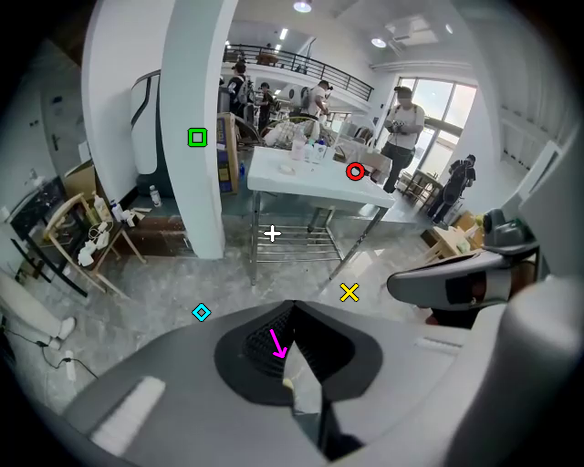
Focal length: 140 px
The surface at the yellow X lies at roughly 43.7 inches from the camera.
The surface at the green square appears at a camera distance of 18.6 inches.
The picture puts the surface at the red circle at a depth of 34.1 inches.
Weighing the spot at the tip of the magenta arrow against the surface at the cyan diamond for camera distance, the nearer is the spot at the tip of the magenta arrow.
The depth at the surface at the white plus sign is 52.0 inches.
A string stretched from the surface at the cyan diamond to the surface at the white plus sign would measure 34.8 inches.
